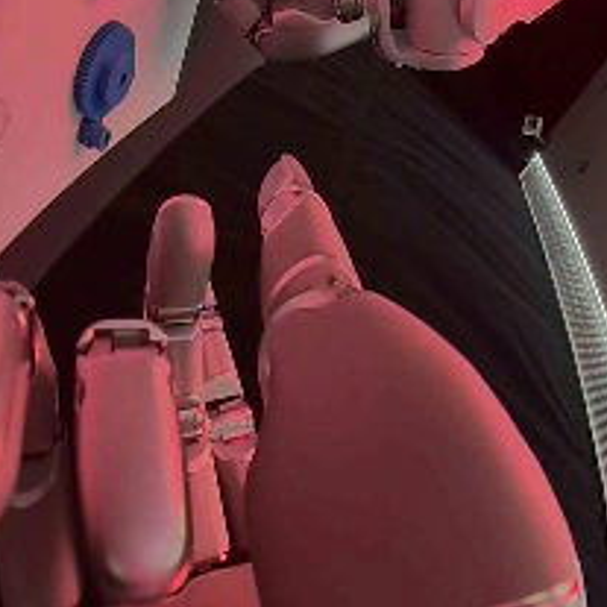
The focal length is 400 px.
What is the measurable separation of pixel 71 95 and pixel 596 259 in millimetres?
2389

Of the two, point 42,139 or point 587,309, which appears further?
point 587,309

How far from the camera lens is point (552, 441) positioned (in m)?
1.26

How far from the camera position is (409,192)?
5.171ft

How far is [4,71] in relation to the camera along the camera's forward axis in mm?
163

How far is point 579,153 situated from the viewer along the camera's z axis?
7.620ft

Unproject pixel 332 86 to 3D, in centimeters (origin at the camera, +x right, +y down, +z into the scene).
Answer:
(13.6, -80.2, 172.5)

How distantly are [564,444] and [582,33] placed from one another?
8.619ft

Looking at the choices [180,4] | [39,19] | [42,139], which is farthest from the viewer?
[180,4]

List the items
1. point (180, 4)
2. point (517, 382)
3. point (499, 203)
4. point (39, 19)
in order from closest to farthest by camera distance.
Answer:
point (39, 19), point (180, 4), point (517, 382), point (499, 203)

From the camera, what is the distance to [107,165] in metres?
0.36

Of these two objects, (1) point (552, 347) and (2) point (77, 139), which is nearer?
(2) point (77, 139)

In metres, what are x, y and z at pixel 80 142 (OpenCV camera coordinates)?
(-0.173, -0.103, 0.272)

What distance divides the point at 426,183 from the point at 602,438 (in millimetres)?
1199

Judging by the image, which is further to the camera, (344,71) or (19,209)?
(344,71)

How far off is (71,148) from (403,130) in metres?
1.88

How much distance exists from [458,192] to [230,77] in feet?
5.20

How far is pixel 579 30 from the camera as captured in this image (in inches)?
92.69

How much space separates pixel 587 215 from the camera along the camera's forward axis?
6.629ft

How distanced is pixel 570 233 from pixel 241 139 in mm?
2067

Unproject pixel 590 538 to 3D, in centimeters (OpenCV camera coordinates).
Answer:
(104.2, 66.3, 110.3)

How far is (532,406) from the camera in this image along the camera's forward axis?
1295 mm

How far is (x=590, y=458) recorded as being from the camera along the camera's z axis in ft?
4.47
